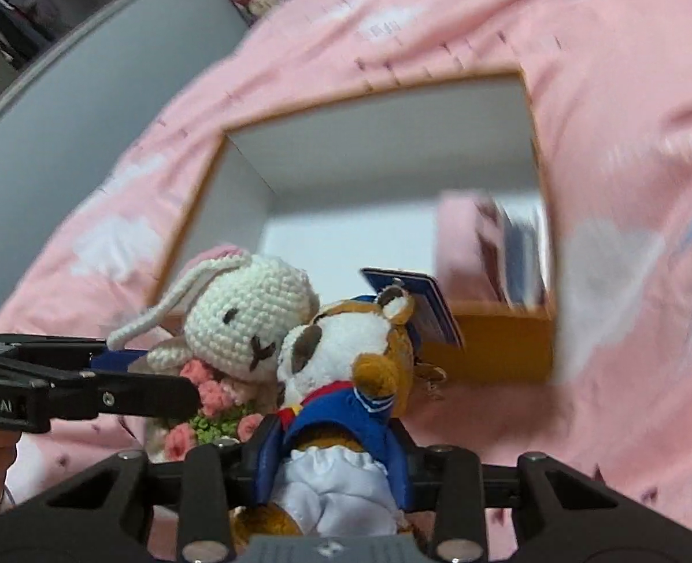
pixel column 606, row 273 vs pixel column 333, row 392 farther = pixel column 606, row 273
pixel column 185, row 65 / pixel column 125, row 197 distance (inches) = 61.0
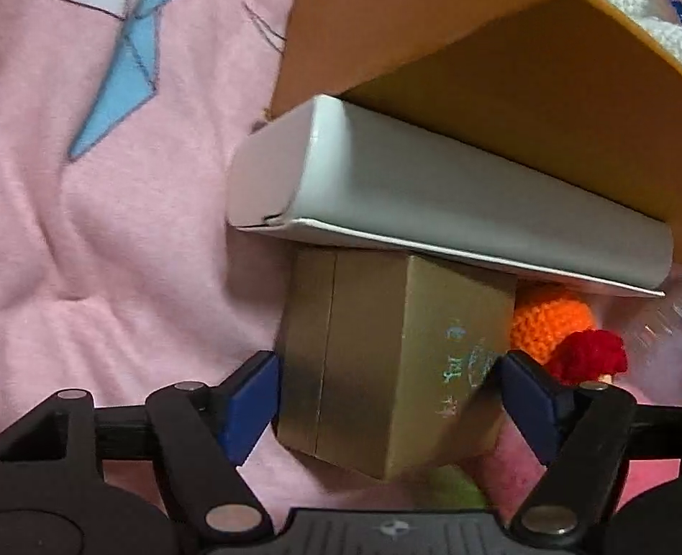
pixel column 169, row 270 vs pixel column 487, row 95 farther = pixel column 169, row 270
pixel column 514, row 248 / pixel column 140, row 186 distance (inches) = 4.1
